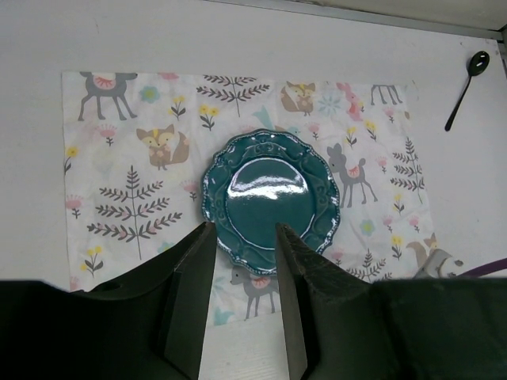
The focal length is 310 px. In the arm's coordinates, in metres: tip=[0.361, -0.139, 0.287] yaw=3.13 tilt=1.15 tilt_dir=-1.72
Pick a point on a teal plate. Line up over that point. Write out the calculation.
Teal plate: at (268, 180)
Going straight down, the gripper lands at: (190, 254)
Error right in the image ≈ 0.105 m
Error up in the image ≈ 0.106 m
Image right, in the arm's axes = (cos(yaw), sin(yaw)) = (cos(3.13), sin(3.13)) = (-1.000, 0.012)
Image up, in the arm's axes = (-sin(yaw), cos(yaw)) = (-0.012, -1.000)
Move = error right × image right + error up × image up = 0.105 × (-1.000, 0.012) + 0.106 × (-0.012, -1.000) = (-0.106, -0.105) m
Goal = tip + move = (0.361, -0.139) + (-0.106, -0.105) = (0.255, -0.244) m
Length of the move = √((-0.106)² + (-0.105)²) = 0.149 m
Lined up to begin with (within 0.02 m)? 0.149 ≥ 0.02, so no
